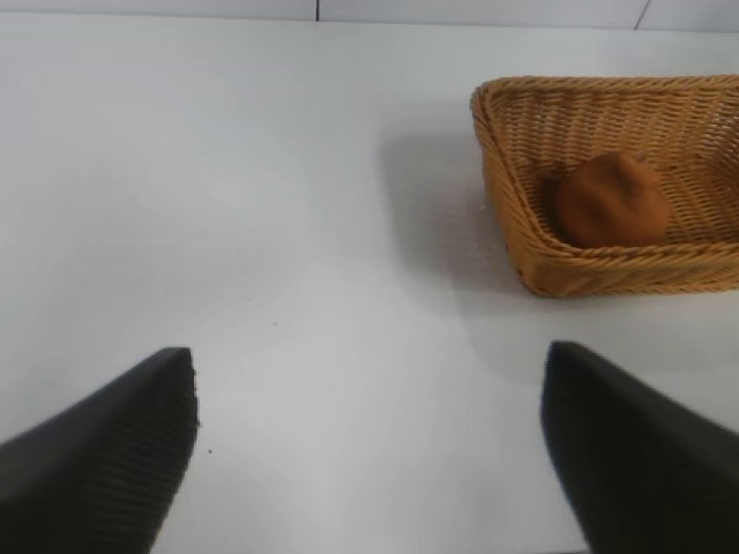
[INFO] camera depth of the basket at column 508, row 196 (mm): 414
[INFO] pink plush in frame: No
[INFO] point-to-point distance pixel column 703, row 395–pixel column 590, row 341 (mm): 83
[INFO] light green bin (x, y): Not found
